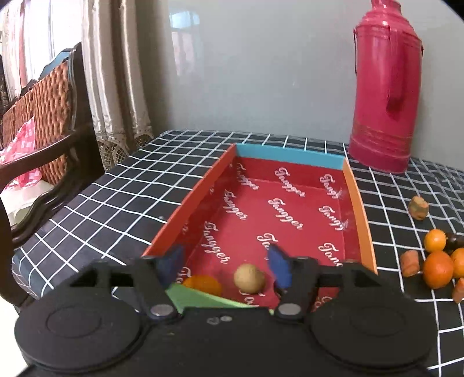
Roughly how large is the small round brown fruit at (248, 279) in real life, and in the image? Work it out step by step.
True size ≈ 2.3 cm
Opposite edges: (240, 290), (258, 268)
Size in the image = √((258 - 240)² + (290 - 268)²) = 28 px
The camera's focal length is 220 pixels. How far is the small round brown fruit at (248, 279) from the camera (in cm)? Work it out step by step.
Depth = focal length · true size / size in the image = 220 · 2.3 / 28 = 18.1 cm
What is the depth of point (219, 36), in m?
0.440
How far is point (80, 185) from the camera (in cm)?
60.8
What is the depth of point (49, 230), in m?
0.253
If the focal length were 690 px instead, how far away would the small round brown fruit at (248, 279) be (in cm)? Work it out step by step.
Depth = focal length · true size / size in the image = 690 · 2.3 / 28 = 56.7 cm
